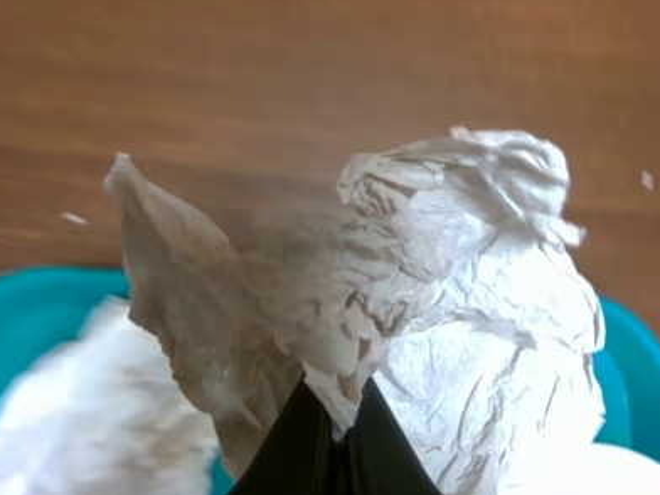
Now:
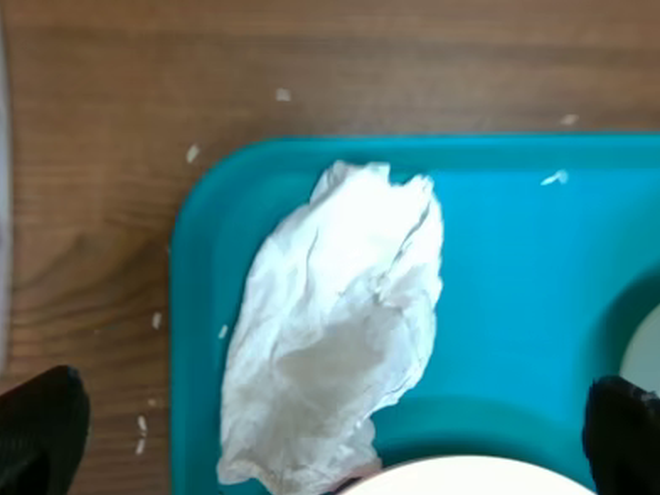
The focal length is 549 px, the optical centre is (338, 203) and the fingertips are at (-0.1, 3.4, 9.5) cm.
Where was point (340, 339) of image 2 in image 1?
out of view
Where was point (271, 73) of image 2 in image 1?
[68, 192]
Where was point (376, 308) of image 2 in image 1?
[129, 468]
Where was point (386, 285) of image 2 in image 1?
[149, 439]
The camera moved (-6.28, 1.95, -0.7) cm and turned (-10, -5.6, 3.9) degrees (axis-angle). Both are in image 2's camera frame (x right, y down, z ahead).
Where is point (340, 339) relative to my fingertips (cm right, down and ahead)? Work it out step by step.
Match in image 1: out of view, so can't triangulate
Estimated depth ≈ 21.9 cm
Right of the camera = (x − centre x) × depth ÷ focal length = (340 − 338) × 21.9 ÷ 549 = 0.1 cm
Down from the camera = (y − centre y) × depth ÷ focal length = (339 − 203) × 21.9 ÷ 549 = 5.4 cm
Offset = (right, down, depth) − fingertips = (0.1, 5.4, 21.9) − (-0.1, 3.4, 9.5) = (0.2, 2.0, 12.4) cm
Between the fingers? no
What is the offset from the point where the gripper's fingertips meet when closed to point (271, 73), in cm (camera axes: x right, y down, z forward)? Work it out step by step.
Match in image 1: (68, 192)
Lens distortion: small
With the camera's turn undone = (68, 192) rotated by (10, 5.6, -3.9) degrees = (125, 114)
Disparity in x = 125 − 271 = -146 px
Pixels from centre = 125 − 338 = -213 px
Depth = (focal length × move right − pixels from centre × move ahead) ÷ disparity = (549 × (-6.28) − (-213) × (-0.7)) ÷ (-146) = (-3447.72 − 149.1) ÷ (-146) = -3596.82 ÷ (-146) = 24.6 cm
Right of the camera = (x − centre x) × depth ÷ focal length = (271 − 338) × 24.6 ÷ 549 = -3.0 cm
Down from the camera = (y − centre y) × depth ÷ focal length = (73 − 203) × 24.6 ÷ 549 = -5.8 cm
Offset = (right, down, depth) − fingertips = (-3.0, -5.8, 24.6) − (-0.1, 3.4, 9.5) = (-2.9, -9.2, 15.1) cm
Between the fingers? no
